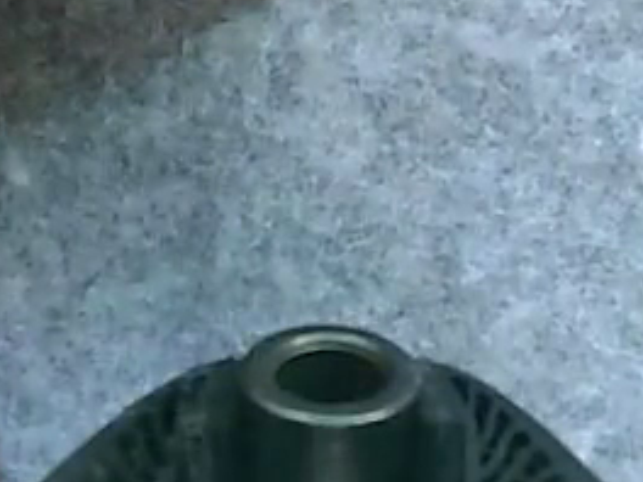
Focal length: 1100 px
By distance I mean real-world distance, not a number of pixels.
Calculate the distance from point column 179, row 354 to point column 40, row 118. Round it.
Answer:
about 4 cm
I'd like the distance from the camera to point column 135, row 108. Round it.
Answer:
about 16 cm
Which is further off, point column 179, row 354 or point column 140, row 427?
Answer:
point column 179, row 354
Checking: how far is point column 132, row 108 from my camera right now? Round it.
Answer:
about 16 cm
distance camera point column 556, row 249
Round it.
Answer:
about 15 cm
How far does point column 558, row 332 lie from the point of view of this shot? Round it.
Answer:
about 15 cm
Distance of point column 40, row 118 from the lens? Round it.
Answer:
about 16 cm
